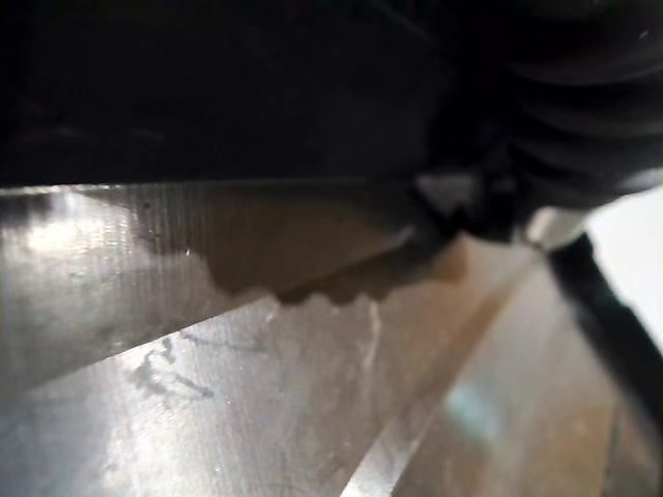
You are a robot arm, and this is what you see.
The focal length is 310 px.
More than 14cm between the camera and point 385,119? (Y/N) N.
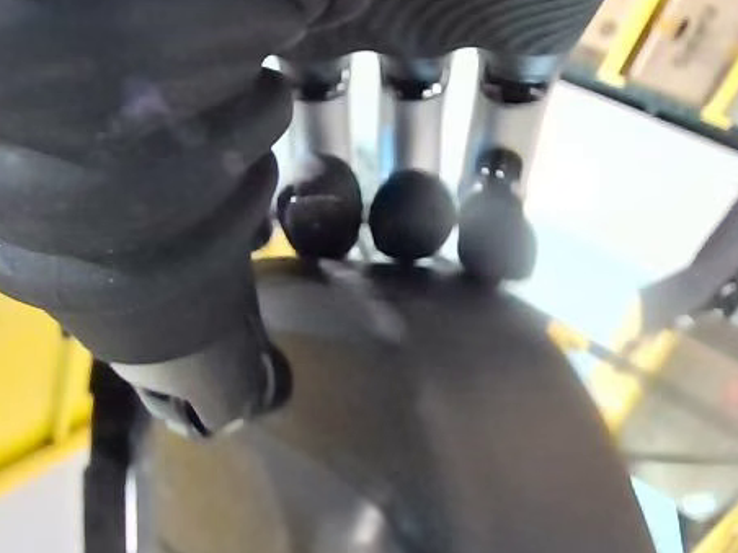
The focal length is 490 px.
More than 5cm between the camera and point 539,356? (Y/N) Y.
